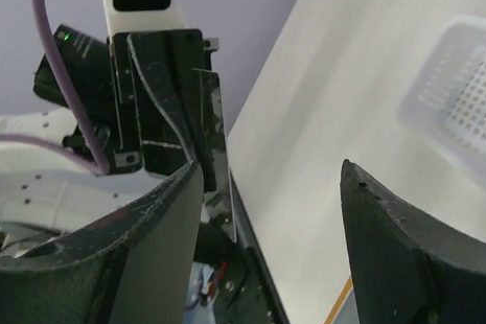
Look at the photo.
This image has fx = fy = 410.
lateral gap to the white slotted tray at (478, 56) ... 17.9 centimetres right.
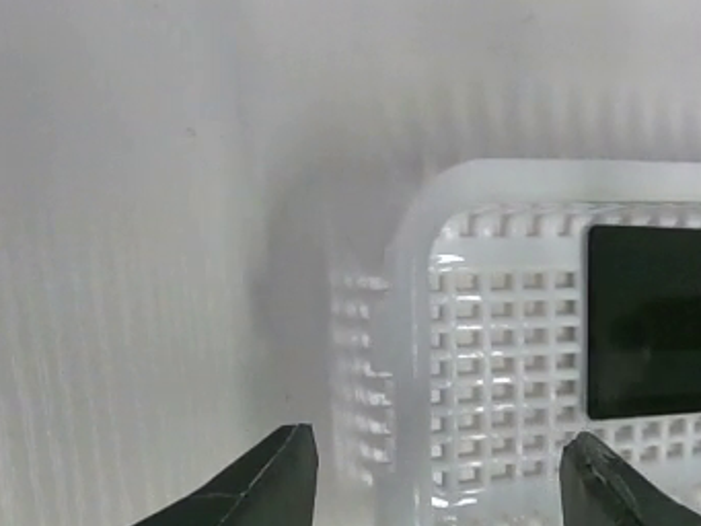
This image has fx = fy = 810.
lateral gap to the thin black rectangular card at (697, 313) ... 7.7 centimetres right.
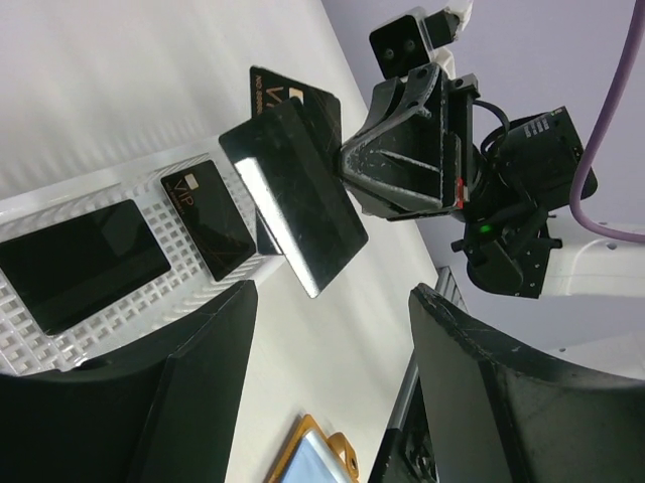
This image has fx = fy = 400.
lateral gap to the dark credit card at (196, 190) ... 10.3 centimetres left.
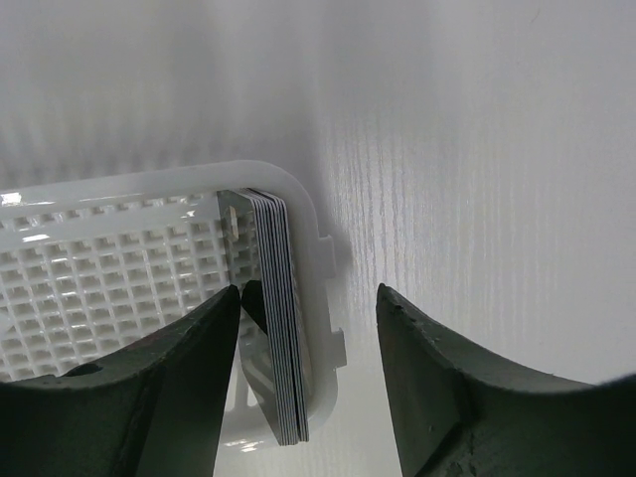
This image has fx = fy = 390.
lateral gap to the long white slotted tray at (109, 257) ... 8.1 centimetres left.
